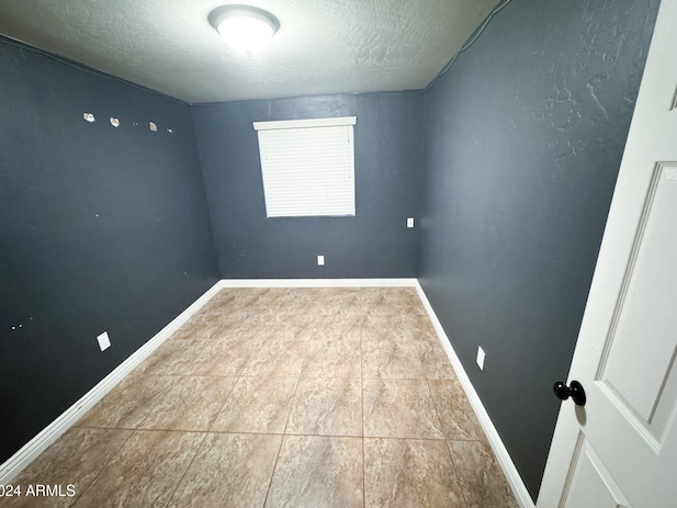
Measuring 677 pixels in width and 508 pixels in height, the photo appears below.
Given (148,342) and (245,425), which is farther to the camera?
(148,342)

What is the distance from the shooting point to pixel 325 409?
1.77 m

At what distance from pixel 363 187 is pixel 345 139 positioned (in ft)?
1.87

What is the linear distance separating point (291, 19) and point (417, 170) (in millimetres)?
2073

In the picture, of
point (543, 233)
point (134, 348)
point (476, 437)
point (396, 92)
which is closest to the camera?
point (543, 233)

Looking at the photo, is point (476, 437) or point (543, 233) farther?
point (476, 437)

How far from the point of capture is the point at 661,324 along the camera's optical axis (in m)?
0.52

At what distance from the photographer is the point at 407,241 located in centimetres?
335

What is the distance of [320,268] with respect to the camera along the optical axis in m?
3.55

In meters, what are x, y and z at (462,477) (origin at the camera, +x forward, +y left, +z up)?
(1.35, -0.63, -1.13)

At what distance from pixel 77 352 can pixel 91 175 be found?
1.24m

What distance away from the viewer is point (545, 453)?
1.07 metres

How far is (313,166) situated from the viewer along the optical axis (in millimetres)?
3126

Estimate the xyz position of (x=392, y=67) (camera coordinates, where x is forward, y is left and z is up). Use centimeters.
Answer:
(209, -43, 148)

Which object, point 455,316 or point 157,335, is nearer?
point 455,316

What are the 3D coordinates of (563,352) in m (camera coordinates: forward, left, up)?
(0.96, -0.81, -0.35)

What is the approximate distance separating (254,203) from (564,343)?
315cm

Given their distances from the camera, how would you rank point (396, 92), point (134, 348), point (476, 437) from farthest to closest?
point (396, 92) > point (134, 348) > point (476, 437)

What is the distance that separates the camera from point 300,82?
2.40 meters

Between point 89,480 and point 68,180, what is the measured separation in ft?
5.80

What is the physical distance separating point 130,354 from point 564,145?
3077 millimetres

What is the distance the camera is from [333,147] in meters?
3.03

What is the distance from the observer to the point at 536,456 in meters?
1.14
